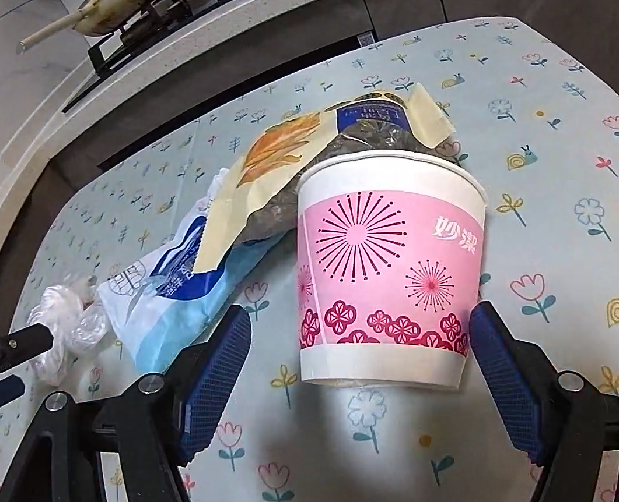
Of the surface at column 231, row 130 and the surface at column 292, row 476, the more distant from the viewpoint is the surface at column 231, row 130.
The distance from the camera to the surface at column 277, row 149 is 18.3 centimeters.
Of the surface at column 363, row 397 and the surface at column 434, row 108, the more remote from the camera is the surface at column 434, row 108.
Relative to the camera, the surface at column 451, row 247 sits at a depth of 11.5 centimeters.
